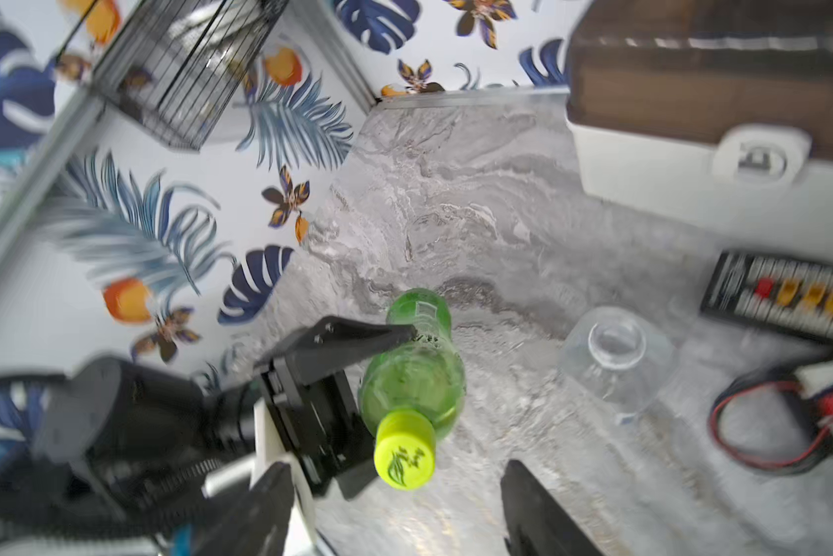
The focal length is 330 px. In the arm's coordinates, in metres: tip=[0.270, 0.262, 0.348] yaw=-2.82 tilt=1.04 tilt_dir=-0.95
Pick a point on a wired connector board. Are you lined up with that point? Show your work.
Wired connector board: pixel (785, 294)
Spot straight below the gripper: (540, 489)
Error right in the picture ≈ 0.243 m
Error up in the picture ≈ 0.149 m
Picture right, in the arm's axes = (cos(yaw), sin(yaw)) = (cos(-2.82), sin(-2.82)) = (-0.949, -0.316)
Picture up, in the arm's axes = (-sin(yaw), cos(yaw)) = (0.316, -0.949)
Move = error right × picture right + error up × picture up = 0.243 × (-0.949, -0.316) + 0.149 × (0.316, -0.949) = (-0.184, -0.218) m
Target = tip + move = (0.270, 0.262) + (-0.184, -0.218) = (0.086, 0.044) m
Distance to move = √((-0.184)² + (-0.218)²) = 0.285 m
Lined up (within 0.02 m)? 0.285 ≥ 0.02, so no
